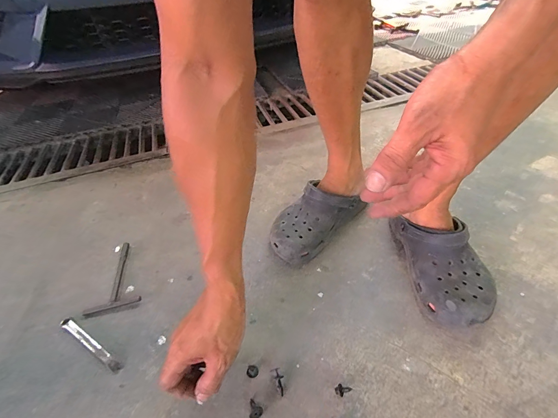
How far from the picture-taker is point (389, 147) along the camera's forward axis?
9.51 inches

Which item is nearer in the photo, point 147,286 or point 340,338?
point 340,338

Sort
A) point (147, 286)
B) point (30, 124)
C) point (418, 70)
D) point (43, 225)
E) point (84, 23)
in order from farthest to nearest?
1. point (418, 70)
2. point (30, 124)
3. point (84, 23)
4. point (43, 225)
5. point (147, 286)

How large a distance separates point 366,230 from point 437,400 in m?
0.299

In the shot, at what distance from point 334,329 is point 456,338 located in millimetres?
171

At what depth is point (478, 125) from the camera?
0.212 metres

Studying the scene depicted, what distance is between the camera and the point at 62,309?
0.510 m

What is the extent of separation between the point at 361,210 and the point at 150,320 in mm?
450

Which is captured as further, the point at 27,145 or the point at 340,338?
the point at 27,145

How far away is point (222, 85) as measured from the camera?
25.1 cm

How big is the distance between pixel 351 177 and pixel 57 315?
569 millimetres

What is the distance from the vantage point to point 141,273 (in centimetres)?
55.9

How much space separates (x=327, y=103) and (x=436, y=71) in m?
0.251

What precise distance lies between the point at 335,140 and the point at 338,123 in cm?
3.4

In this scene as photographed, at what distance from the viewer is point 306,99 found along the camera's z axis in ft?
4.140

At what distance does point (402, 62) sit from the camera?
140.9 cm

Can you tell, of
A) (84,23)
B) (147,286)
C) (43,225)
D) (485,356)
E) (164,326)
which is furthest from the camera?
(84,23)

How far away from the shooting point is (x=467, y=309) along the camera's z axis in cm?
41.1

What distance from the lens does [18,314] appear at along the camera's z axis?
0.519 m

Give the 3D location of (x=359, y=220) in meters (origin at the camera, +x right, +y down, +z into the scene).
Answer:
(0.168, 0.023, 0.618)

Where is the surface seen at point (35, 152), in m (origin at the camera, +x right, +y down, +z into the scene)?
(-0.857, -0.199, 1.049)

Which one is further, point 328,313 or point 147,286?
point 147,286

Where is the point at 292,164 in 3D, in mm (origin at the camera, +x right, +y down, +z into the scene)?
(36, -118, 793)
